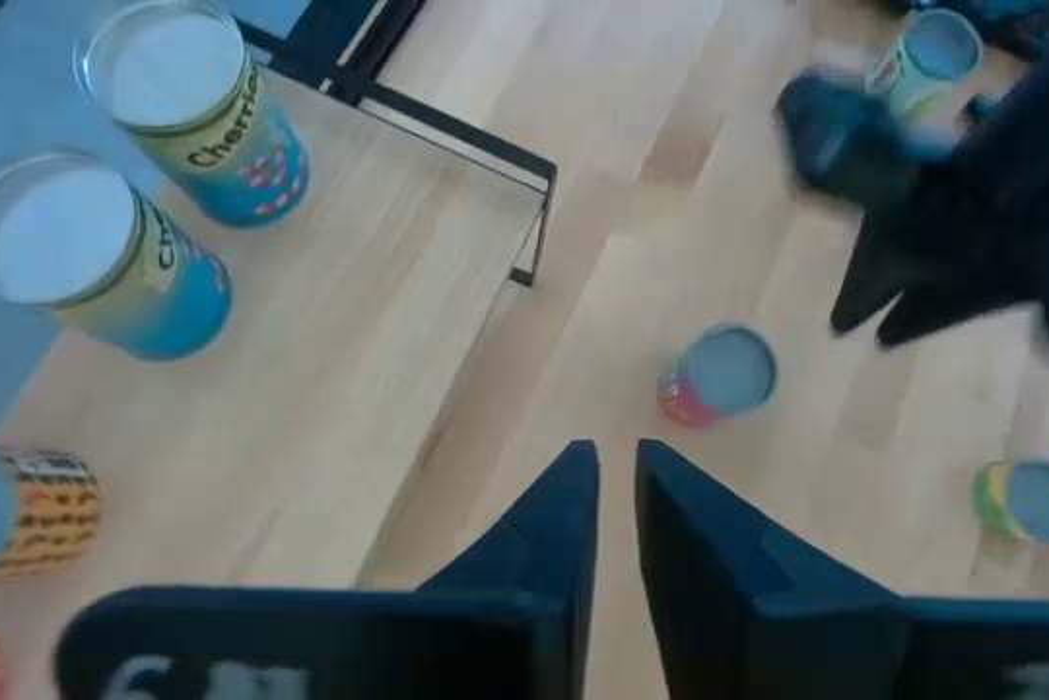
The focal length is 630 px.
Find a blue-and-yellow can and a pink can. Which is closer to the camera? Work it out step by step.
Blue-and-yellow can: at (166, 67), depth ≈ 26.7 cm
Pink can: at (717, 382), depth ≈ 42.4 cm
Depths: 26.7 < 42.4
Closer to the camera: blue-and-yellow can
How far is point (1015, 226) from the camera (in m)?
0.207
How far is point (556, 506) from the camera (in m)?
0.077
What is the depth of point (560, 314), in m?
0.513
